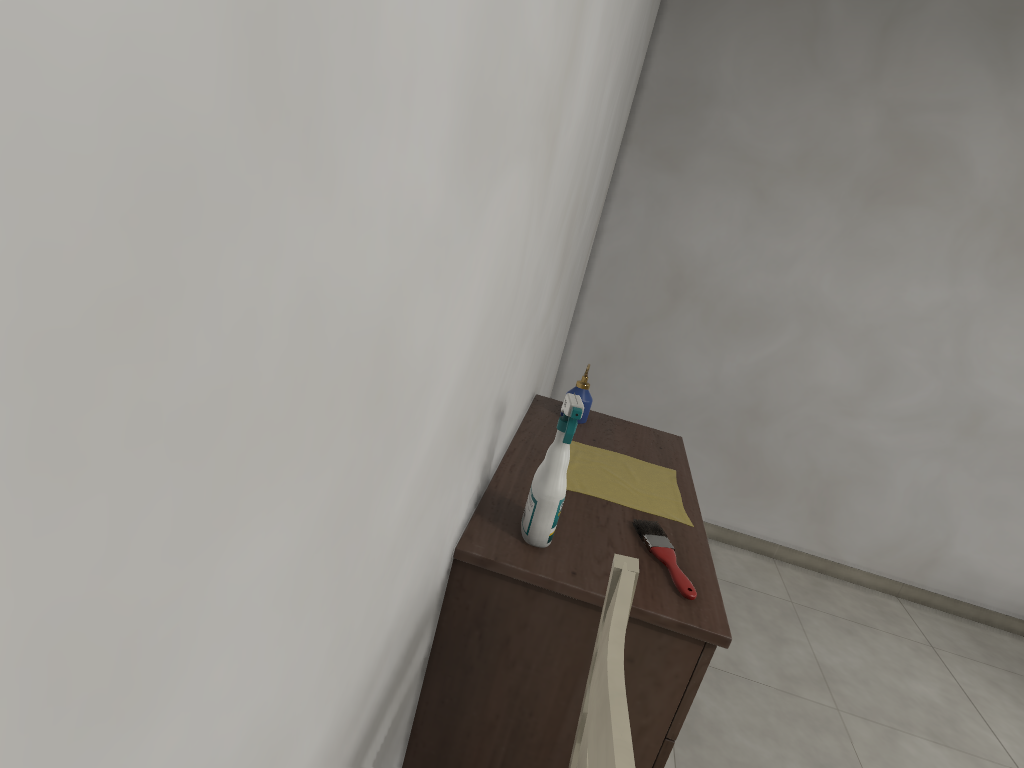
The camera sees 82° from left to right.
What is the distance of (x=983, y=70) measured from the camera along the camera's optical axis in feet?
7.337

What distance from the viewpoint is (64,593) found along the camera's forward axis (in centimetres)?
16.6

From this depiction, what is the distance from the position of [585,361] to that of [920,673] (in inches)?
72.92

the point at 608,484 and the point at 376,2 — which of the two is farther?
the point at 608,484

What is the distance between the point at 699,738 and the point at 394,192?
6.420 feet

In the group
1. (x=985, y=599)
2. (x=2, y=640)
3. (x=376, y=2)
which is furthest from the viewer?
(x=985, y=599)

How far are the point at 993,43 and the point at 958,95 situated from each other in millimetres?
196

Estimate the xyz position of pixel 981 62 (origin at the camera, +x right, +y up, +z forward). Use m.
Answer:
(1.791, 1.226, 2.231)

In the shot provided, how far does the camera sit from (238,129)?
181mm

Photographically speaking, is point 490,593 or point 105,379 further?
point 490,593

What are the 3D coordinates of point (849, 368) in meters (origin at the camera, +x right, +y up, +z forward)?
(1.507, 0.069, 2.612)

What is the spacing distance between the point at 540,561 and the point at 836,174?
2.258 meters

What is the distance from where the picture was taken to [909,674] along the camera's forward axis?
2.293m

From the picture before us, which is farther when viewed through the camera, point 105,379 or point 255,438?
point 255,438

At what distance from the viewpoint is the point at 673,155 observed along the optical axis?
2.516 meters

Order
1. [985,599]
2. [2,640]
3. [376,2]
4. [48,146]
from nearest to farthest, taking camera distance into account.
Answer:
1. [48,146]
2. [2,640]
3. [376,2]
4. [985,599]

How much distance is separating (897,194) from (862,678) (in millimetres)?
1913

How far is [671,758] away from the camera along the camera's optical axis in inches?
65.50

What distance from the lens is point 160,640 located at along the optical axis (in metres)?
0.218

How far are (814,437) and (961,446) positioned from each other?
610mm

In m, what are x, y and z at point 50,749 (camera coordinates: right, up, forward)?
(-0.140, -0.111, 0.178)

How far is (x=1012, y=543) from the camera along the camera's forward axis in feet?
8.795

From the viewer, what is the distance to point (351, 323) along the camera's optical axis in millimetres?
305
